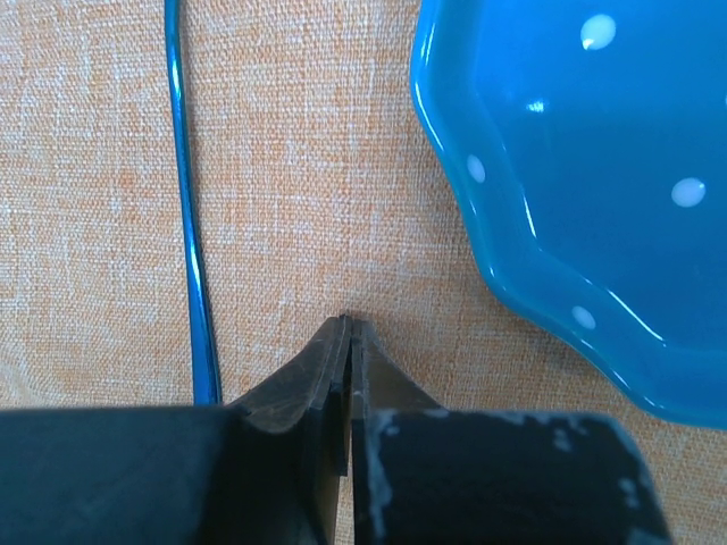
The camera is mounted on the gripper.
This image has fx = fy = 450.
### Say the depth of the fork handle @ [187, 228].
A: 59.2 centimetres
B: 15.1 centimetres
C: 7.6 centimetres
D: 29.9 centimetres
B

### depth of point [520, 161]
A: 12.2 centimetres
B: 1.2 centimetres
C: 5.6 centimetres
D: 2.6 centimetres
A

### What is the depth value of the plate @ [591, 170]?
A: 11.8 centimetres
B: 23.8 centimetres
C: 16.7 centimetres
A

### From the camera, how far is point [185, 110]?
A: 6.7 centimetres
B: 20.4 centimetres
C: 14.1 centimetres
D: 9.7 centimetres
C

